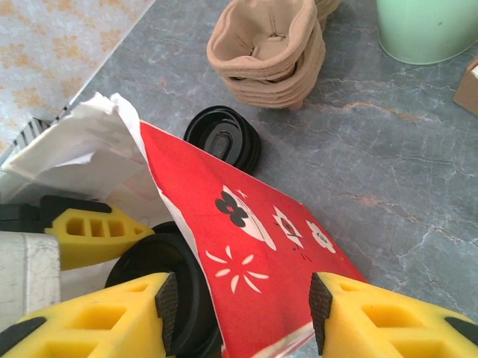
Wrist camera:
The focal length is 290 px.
If columns are counted from the image's left edge, is the smooth mint-green cup's column number minus the lid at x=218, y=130's negative or positive? -> positive
If the photo is cropped starting at the lower edge, would the smooth mint-green cup be removed before the lid? -> no
Scanning the image column by column from right to left, which do you reach first, the smooth mint-green cup or the lid? -> the smooth mint-green cup
Reading the picture as a north-up map, is the smooth mint-green cup further north than the lid? -> yes
